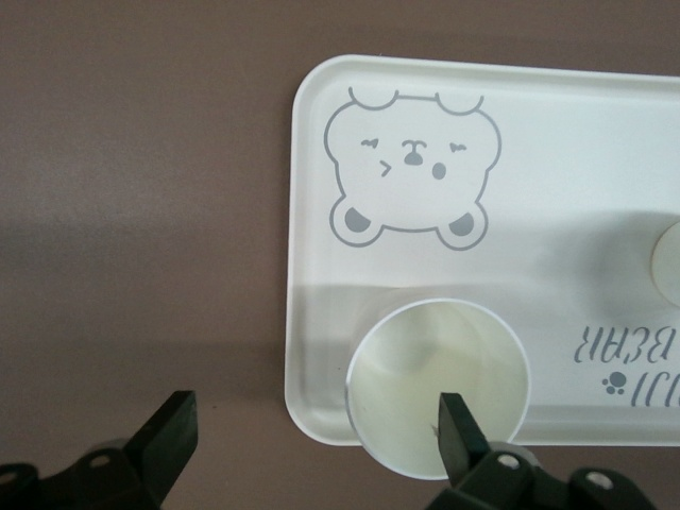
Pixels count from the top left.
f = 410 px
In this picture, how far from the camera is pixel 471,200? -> 24.3 centimeters
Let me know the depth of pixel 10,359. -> 23.9 centimeters
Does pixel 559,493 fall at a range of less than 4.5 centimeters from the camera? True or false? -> false
